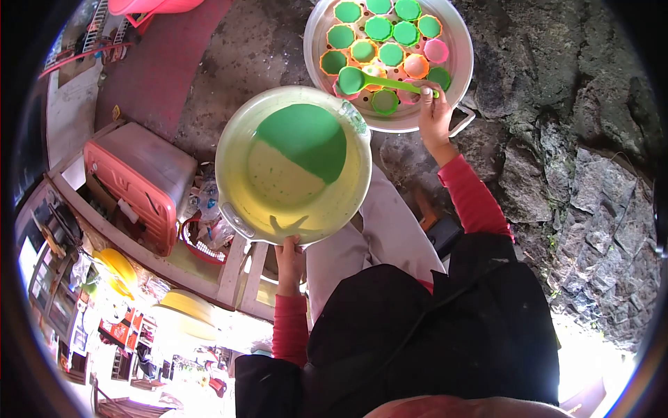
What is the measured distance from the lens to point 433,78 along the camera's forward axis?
0.44 m

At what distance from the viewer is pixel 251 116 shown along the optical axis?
37.5cm

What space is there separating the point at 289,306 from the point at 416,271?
28.2cm

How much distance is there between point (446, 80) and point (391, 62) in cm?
15.9

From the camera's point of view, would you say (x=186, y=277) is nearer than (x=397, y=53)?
No

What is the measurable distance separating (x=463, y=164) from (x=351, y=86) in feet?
0.92

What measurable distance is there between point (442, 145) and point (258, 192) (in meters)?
0.40

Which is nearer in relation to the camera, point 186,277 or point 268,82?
point 186,277

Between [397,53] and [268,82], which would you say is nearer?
[397,53]

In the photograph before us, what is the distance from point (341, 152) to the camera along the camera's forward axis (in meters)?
0.49

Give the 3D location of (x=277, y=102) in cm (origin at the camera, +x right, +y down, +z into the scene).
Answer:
(-13.1, -20.0, 38.4)

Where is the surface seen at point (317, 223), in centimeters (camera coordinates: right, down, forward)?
(-5.5, 4.6, 46.0)

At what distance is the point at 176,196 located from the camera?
723mm

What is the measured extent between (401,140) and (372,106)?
22.47 inches

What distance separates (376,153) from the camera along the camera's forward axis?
1067mm

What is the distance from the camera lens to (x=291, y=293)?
0.39m

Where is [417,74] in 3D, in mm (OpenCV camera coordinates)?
(187, -321, 448)

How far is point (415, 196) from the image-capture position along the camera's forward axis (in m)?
1.13

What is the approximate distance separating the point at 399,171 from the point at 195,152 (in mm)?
1130

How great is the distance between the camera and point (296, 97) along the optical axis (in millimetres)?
386

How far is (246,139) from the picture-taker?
416mm

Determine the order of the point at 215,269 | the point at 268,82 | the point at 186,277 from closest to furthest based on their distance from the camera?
the point at 186,277 < the point at 268,82 < the point at 215,269

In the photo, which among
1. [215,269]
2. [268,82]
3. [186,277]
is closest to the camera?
[186,277]
